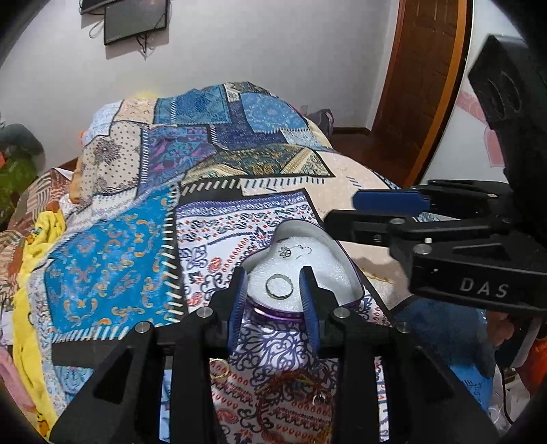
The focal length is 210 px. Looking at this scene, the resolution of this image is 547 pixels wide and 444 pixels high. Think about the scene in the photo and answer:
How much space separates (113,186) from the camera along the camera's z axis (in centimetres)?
37.6

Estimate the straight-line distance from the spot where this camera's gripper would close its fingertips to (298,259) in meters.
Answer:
0.055

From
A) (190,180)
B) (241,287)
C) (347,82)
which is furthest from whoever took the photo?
(347,82)

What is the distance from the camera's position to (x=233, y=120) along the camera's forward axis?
615 millimetres

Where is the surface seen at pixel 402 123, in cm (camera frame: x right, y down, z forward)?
(116.8, -87.9, 150.6)

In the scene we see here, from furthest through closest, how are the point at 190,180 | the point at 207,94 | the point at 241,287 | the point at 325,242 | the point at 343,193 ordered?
the point at 207,94 > the point at 343,193 > the point at 190,180 > the point at 325,242 > the point at 241,287

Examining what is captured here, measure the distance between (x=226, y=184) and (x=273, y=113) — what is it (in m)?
0.510

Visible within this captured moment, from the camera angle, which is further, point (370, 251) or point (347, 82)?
point (347, 82)

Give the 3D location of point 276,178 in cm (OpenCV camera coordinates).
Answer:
(0.3, -5.9, 29.2)

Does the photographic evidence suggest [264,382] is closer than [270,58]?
Yes

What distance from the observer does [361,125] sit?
78.54 inches

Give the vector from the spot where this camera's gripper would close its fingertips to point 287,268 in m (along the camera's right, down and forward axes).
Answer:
(0.011, 0.005, 0.042)

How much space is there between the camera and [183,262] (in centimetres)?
19.3

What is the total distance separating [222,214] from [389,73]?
7.141 ft

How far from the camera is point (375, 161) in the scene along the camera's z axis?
1.741m

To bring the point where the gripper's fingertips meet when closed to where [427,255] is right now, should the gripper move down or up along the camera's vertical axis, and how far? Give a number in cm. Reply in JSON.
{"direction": "up", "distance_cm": 2.3}

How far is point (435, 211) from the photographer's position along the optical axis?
116 millimetres

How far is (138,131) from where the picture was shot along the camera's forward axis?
17.80 inches

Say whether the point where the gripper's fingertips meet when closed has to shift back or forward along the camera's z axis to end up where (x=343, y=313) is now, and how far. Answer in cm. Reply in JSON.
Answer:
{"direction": "back", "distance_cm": 5.6}

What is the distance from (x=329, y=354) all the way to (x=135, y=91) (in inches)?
60.03

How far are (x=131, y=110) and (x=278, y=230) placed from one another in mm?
684

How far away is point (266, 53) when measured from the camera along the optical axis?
112.2 cm

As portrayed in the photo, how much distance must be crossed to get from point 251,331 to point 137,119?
668 mm

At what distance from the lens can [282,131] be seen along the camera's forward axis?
1.997 feet

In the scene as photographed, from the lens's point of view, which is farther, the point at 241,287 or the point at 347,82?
the point at 347,82

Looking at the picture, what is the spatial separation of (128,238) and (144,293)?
81 millimetres

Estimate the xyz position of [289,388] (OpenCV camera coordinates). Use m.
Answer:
(0.011, 0.126, 0.119)
